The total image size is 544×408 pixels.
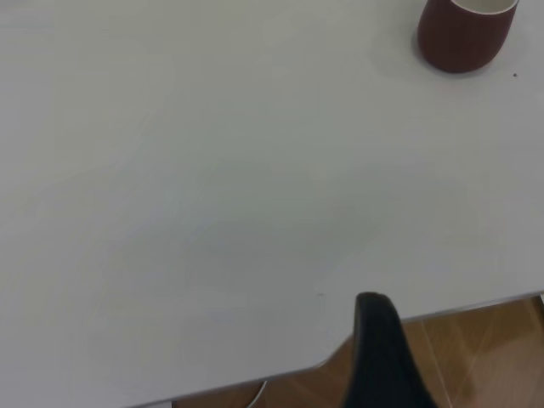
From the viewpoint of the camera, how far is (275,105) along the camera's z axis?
1.899 feet

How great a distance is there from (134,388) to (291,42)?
1.361ft

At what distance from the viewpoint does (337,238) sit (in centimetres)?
51.2

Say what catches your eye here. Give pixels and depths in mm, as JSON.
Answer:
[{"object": "red cup", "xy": [467, 33], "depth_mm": 539}]

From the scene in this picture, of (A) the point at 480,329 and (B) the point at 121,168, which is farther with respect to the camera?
(A) the point at 480,329

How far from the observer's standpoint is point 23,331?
1.547 ft

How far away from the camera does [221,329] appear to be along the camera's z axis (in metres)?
0.473

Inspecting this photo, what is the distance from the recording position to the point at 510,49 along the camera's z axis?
0.614 meters

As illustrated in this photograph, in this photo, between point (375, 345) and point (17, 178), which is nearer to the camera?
point (375, 345)

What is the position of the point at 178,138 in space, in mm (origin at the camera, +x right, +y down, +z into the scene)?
(-106, -77, 560)

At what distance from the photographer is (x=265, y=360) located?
0.461 m

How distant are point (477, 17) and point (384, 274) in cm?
27.0

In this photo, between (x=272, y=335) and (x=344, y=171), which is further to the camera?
(x=344, y=171)

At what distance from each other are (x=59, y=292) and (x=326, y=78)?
36.0cm

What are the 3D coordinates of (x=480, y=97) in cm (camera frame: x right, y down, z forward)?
(22.6, -12.6, 58.5)

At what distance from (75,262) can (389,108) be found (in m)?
0.364

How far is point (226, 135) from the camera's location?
562 millimetres

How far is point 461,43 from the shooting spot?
1.814 ft
